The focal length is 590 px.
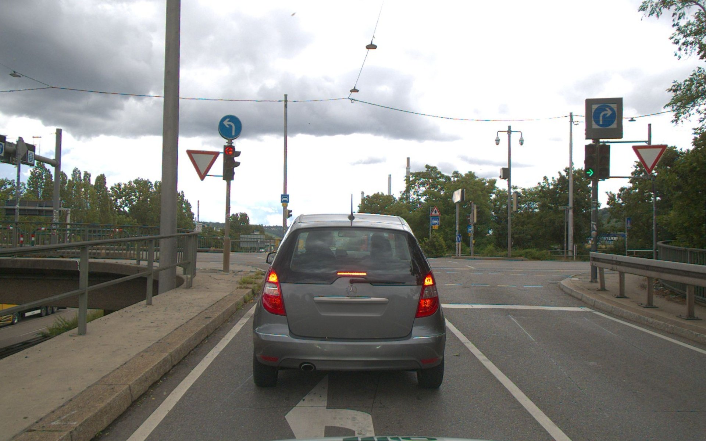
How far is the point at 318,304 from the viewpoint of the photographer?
16.4 feet

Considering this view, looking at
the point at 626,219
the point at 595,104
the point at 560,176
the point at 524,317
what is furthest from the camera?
the point at 560,176

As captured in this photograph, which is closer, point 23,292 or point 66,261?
point 66,261

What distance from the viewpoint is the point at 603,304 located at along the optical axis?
11.4m

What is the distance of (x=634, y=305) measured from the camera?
10.6 m

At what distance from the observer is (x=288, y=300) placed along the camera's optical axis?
16.7ft

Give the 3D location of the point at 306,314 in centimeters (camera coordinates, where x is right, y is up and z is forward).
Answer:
(-45, -79, 503)

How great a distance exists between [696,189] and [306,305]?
13.3 meters

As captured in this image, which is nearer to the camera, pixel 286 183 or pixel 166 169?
pixel 166 169

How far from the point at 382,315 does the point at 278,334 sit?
88cm

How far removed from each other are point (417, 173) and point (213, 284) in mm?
63518

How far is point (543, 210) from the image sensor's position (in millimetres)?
52258

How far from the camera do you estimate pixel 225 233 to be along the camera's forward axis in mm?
38229

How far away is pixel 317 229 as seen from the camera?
205 inches

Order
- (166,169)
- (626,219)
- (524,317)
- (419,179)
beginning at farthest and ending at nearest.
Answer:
(419,179) → (626,219) → (166,169) → (524,317)

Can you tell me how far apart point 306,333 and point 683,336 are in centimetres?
607

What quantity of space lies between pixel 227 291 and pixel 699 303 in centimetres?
807

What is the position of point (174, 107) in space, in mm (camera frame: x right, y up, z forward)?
(-3575, 2024, 11540)

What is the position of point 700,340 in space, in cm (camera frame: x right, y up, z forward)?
(465, -160, 808)

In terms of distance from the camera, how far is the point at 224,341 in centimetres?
735

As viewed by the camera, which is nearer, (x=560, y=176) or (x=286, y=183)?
(x=286, y=183)

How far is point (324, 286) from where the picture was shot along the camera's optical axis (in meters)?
5.04

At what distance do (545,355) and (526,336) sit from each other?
47.2 inches
